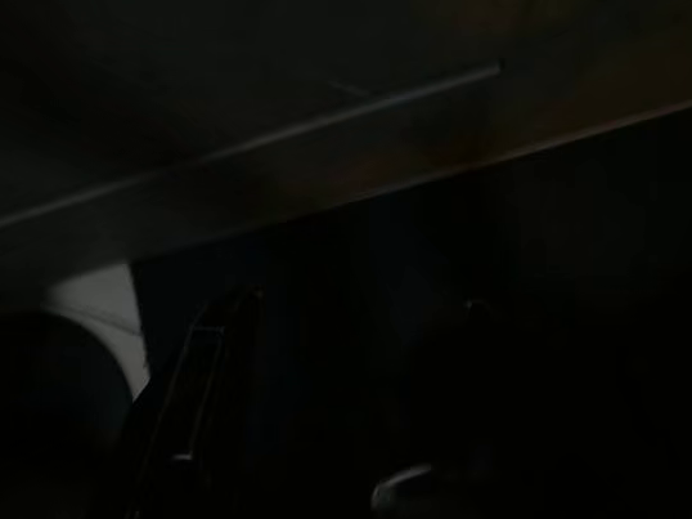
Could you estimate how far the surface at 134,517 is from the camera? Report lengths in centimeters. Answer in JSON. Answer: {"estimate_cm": 6.7}
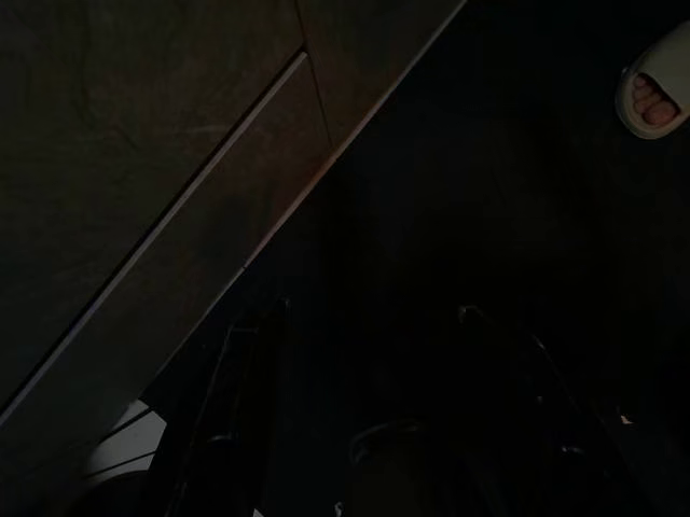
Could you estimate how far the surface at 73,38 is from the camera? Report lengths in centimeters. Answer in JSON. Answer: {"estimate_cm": 19.5}
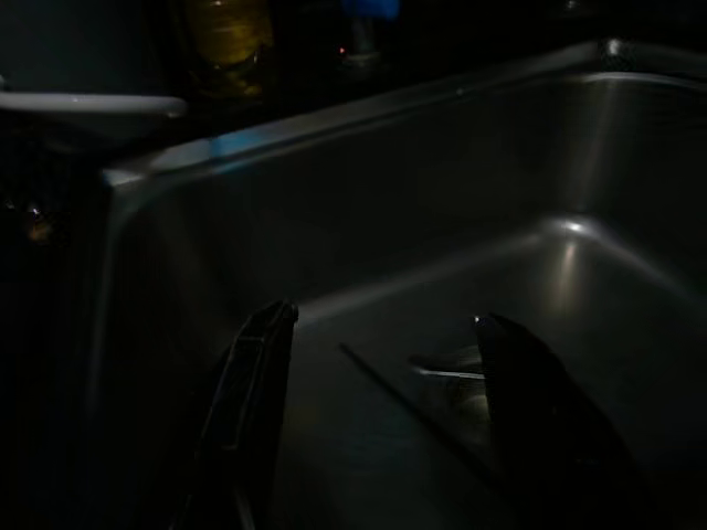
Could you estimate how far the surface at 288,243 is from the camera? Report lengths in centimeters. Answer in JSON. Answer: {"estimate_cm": 41.9}
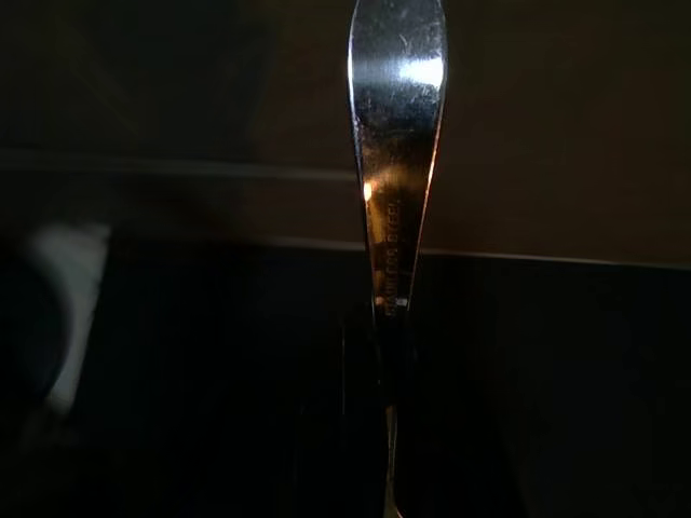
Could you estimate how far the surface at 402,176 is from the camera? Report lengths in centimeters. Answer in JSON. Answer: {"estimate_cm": 8.3}
